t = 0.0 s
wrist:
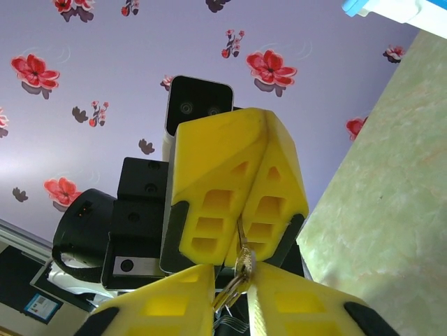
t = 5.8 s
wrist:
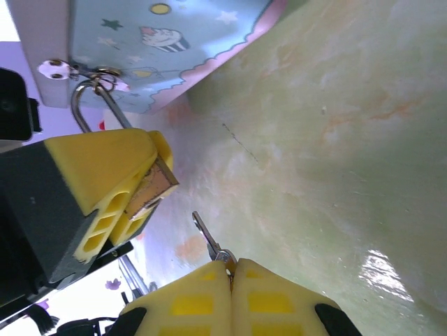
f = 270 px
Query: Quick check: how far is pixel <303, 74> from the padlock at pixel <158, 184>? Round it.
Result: 8 cm
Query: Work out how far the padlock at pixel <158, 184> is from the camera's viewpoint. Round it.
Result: 12 cm
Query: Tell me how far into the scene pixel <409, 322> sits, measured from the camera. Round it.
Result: 8 cm
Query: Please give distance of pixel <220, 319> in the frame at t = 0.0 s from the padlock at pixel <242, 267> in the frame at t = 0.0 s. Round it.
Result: 30 cm
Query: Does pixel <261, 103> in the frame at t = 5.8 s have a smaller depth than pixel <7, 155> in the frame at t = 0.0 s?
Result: yes
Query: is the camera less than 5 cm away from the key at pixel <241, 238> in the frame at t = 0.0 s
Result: no
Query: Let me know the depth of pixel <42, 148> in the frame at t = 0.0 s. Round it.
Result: 69 cm
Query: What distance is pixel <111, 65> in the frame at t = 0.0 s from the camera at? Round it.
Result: 64 cm
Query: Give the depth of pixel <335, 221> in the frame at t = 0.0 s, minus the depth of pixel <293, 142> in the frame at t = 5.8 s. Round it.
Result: 37 cm
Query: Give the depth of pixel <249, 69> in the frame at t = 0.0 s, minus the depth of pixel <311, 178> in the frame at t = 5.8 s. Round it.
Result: 52 cm
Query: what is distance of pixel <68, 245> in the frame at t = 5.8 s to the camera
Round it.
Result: 11 cm
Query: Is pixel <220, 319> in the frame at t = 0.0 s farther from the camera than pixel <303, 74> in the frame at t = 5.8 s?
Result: yes
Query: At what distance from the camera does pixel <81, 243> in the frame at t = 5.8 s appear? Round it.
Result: 11 cm
